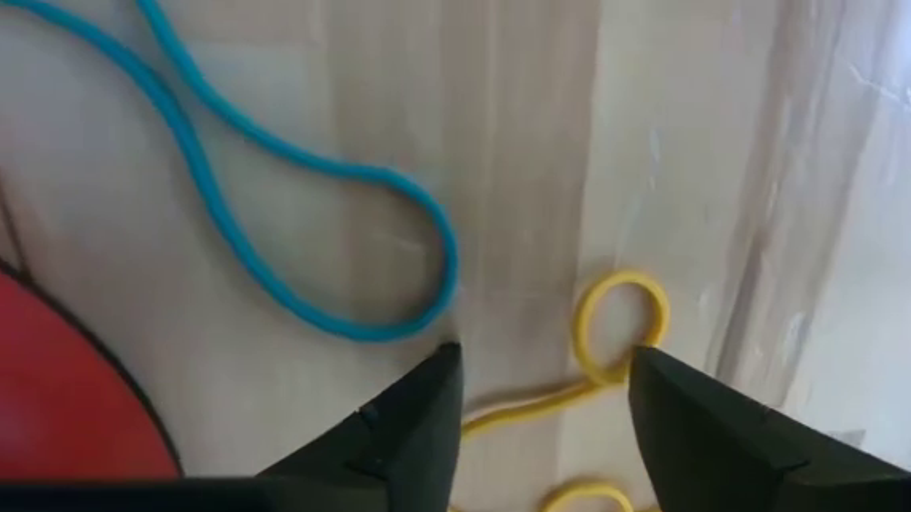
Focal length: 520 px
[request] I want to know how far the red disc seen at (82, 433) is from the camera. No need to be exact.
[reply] 90 mm.
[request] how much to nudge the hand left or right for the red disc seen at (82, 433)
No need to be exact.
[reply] Left 85 mm.
